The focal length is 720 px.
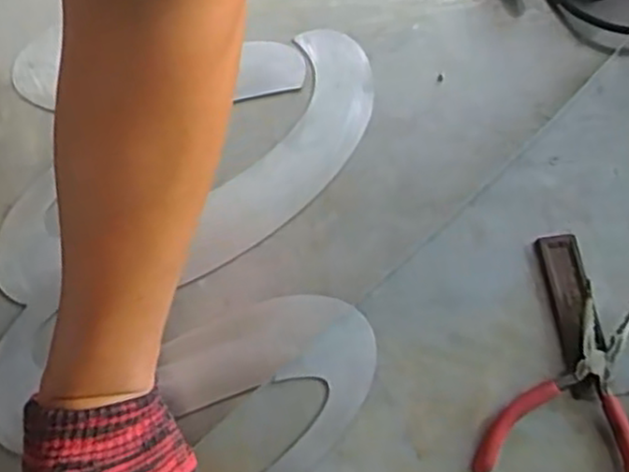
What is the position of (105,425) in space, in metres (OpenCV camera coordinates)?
(-0.115, 0.104, 0.395)

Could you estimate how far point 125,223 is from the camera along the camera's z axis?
1.135ft

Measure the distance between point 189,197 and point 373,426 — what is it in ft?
0.76

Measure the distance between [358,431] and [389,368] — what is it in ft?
0.15

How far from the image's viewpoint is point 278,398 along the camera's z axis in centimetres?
49.7

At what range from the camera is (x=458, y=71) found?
576 mm

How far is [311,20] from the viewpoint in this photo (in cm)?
57.7

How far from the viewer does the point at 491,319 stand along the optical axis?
0.52m

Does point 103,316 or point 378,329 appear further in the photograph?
point 378,329

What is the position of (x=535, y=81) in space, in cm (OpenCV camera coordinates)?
(17.5, -12.3, 57.6)

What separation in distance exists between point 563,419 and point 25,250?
0.40 m

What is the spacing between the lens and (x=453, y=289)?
52.2 centimetres

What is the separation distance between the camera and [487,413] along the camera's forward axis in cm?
49.5

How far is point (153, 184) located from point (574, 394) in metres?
0.34

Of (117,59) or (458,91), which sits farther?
(458,91)

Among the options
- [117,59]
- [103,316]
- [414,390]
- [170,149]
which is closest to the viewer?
[117,59]

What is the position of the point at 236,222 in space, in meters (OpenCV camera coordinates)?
(-0.059, -0.010, 0.546)

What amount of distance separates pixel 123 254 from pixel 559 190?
0.34 metres

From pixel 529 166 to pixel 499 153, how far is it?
2.5cm

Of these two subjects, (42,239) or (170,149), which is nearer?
(170,149)

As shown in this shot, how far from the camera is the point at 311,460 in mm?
488

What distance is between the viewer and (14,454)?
1.560 ft

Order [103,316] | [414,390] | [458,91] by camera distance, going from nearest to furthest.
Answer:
1. [103,316]
2. [414,390]
3. [458,91]
